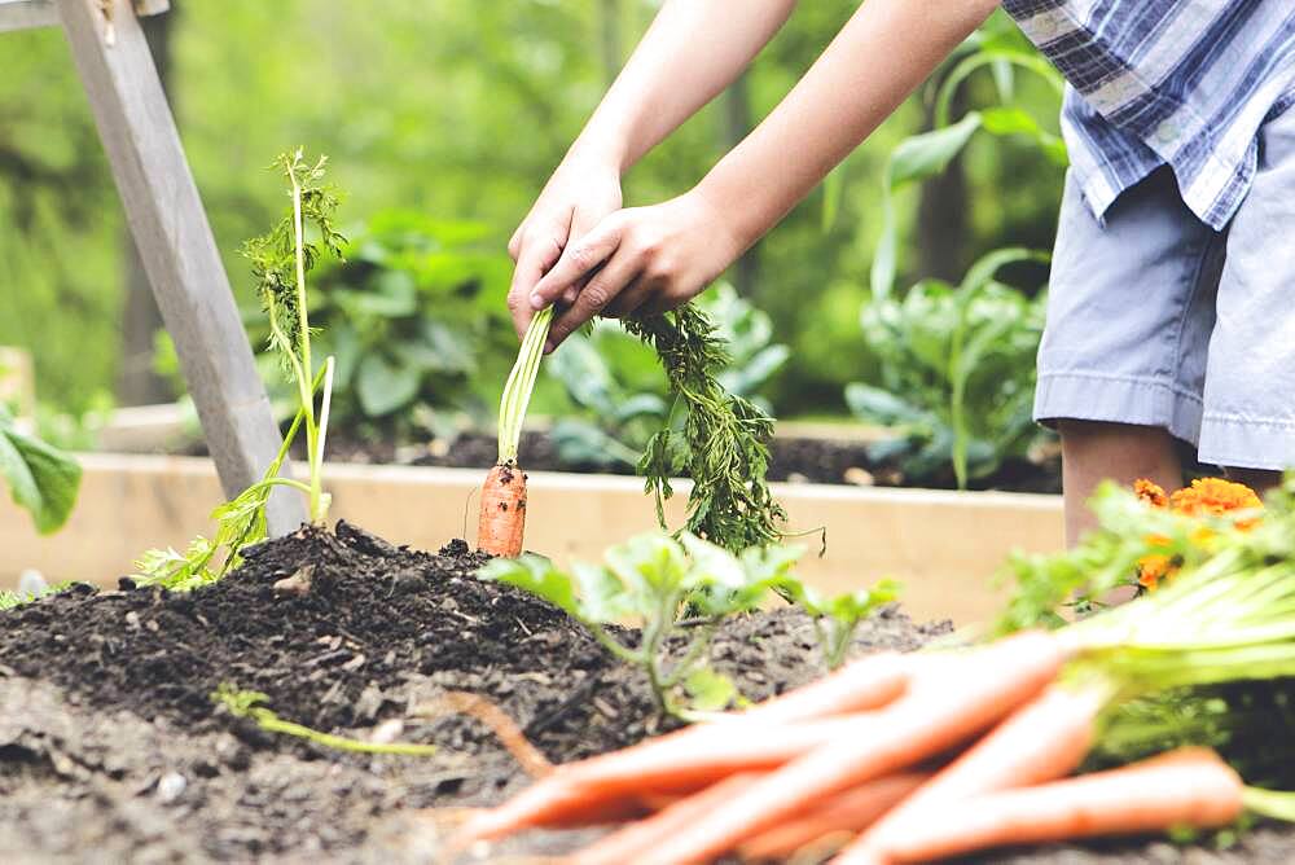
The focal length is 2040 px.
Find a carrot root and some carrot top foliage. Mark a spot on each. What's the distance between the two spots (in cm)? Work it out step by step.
Carrot root: at (503, 512), depth ≈ 116.3 cm
Carrot top foliage: at (710, 437), depth ≈ 119.2 cm
Gap across the image ≈ 12.6 cm
Depth gap = 119.2 − 116.3 = 2.9 cm
Total distance = √(gap across the image² + depth gap²) = √(12.6² + 2.9²) = 12.9 cm
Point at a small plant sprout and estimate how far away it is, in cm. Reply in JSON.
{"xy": [293, 347], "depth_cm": 120.3}
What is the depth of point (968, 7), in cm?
110.5
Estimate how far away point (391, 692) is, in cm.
101.4
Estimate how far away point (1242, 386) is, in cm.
120.5
